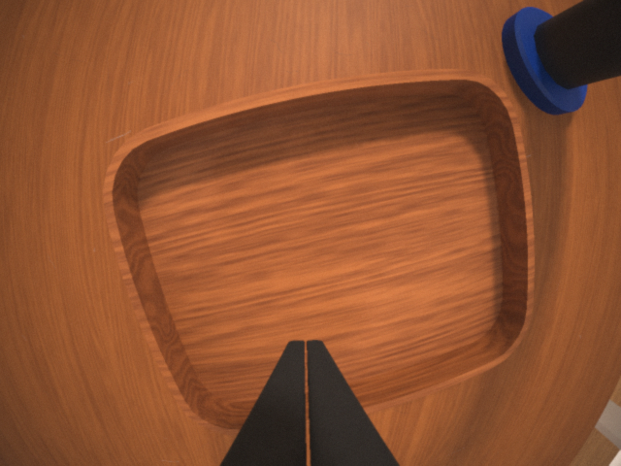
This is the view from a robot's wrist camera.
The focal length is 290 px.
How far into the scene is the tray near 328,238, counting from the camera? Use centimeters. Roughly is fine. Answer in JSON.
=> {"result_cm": 16}
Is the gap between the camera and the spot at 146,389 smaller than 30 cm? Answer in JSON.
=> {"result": true}
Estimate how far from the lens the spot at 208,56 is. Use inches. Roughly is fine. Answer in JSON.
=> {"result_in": 6}
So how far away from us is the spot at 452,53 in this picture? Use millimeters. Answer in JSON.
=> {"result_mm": 154}
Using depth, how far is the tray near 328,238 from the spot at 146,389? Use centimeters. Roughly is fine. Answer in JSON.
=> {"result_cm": 18}
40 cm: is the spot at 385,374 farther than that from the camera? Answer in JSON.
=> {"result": false}
